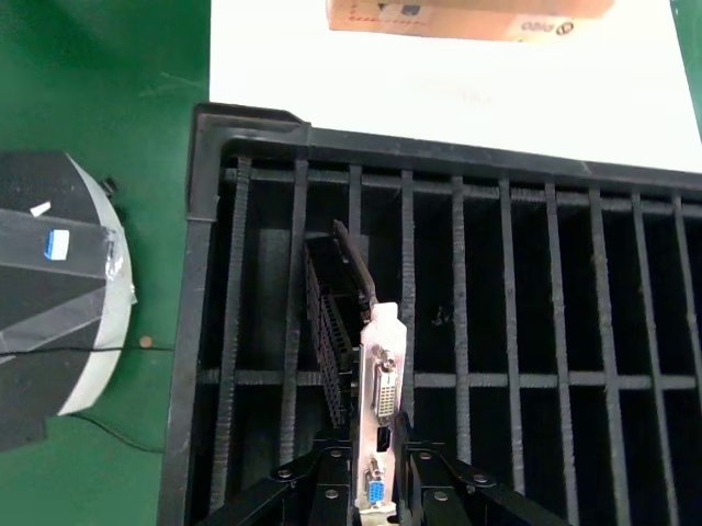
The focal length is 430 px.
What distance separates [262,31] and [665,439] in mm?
527

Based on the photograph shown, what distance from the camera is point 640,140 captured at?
525mm

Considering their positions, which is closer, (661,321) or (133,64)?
(661,321)

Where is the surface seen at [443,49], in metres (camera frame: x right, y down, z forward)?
(0.106, -0.254, 0.502)

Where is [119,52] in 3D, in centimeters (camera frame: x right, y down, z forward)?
(-62.4, -57.0, 113.1)

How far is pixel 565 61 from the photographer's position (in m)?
0.528

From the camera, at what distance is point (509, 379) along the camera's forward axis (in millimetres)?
301

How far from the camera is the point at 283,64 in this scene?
46.3 centimetres

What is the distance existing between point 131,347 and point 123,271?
0.835 ft

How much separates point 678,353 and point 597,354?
0.252 feet

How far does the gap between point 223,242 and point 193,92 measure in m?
1.026

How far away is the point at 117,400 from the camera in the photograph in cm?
96.6

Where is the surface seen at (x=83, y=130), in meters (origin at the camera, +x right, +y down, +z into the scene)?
(-0.680, -0.341, 1.074)

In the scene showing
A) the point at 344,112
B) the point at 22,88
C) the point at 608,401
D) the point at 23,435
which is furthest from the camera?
the point at 22,88

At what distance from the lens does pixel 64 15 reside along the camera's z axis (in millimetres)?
1124

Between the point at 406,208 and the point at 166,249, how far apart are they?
2.917ft

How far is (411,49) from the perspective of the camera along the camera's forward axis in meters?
0.494

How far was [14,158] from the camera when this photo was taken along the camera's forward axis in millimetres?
808

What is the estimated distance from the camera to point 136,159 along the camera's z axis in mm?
1083

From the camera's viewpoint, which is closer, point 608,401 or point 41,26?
point 608,401

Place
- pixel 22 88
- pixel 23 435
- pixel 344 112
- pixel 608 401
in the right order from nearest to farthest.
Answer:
pixel 608 401 < pixel 344 112 < pixel 23 435 < pixel 22 88

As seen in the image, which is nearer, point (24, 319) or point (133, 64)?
point (24, 319)

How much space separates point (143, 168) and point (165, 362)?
0.489 metres
